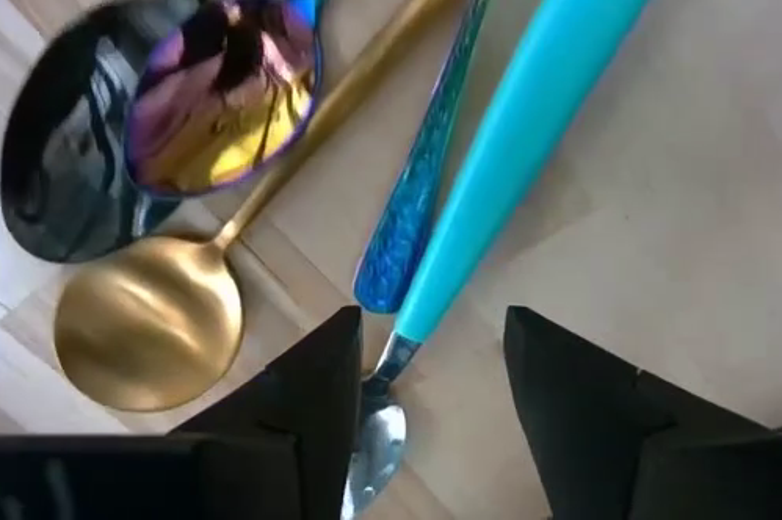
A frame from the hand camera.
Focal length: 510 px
1. Shifting the teal-handled spoon located at (525,113) which way, left or right in the camera view, would widen the horizontal gap between it and the iridescent purple spoon located at (228,97)?
right
2. Does a band rising from the image's bottom edge touch the iridescent purple spoon located at (228,97) before it touches the gold spoon located at (146,325)?
no
3. After mirroring the image top-to-bottom, on which side of the gripper, left or right, would the black spoon located at (58,191) sit?
left
